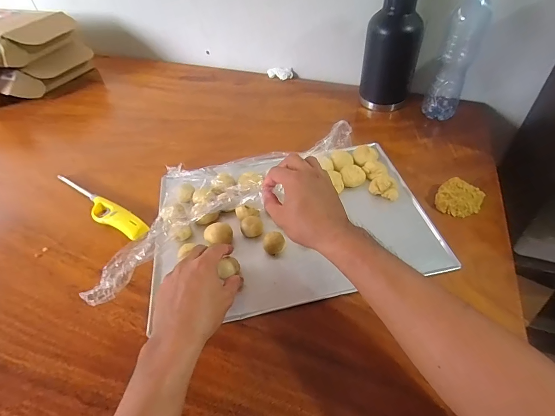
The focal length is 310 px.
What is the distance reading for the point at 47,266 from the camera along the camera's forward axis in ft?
1.690

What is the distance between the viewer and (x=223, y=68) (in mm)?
1008

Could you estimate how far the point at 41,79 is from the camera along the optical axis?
2.972 feet

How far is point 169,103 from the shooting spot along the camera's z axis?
2.917 feet

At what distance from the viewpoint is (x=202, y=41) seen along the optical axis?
0.982 metres

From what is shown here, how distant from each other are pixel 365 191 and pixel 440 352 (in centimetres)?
35.3

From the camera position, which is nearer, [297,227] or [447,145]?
[297,227]

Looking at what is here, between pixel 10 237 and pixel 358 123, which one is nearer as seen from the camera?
pixel 10 237

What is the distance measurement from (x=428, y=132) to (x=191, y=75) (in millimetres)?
732

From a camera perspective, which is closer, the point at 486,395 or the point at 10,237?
the point at 486,395

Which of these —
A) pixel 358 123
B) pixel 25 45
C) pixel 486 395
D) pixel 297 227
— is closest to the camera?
pixel 486 395

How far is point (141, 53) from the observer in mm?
1072

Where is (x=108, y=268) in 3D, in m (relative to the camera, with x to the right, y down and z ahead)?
(-0.213, 0.077, 0.413)

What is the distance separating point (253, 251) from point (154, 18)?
2.970 ft

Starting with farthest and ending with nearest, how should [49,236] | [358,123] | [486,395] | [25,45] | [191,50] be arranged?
[191,50] > [25,45] > [358,123] > [49,236] > [486,395]

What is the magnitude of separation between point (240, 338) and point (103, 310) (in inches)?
7.89

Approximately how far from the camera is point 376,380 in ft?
1.177

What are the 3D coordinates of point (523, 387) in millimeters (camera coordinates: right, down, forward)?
(187, 136, 223)

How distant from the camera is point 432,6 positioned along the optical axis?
0.775 m

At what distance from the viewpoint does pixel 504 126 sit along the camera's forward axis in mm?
781

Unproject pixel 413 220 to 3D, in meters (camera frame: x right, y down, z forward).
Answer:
(0.239, 0.022, 0.529)

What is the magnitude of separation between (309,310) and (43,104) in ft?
3.016

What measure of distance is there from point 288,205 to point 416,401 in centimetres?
26.2
